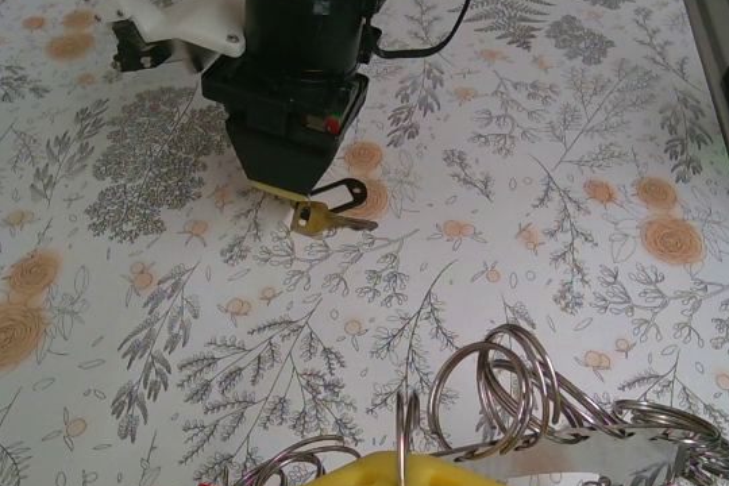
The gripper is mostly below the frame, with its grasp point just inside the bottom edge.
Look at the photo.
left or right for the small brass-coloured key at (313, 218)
left
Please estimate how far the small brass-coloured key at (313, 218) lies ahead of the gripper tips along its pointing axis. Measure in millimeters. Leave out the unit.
254
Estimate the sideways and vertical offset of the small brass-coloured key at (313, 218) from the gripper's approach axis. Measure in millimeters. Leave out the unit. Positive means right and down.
(-53, 37)
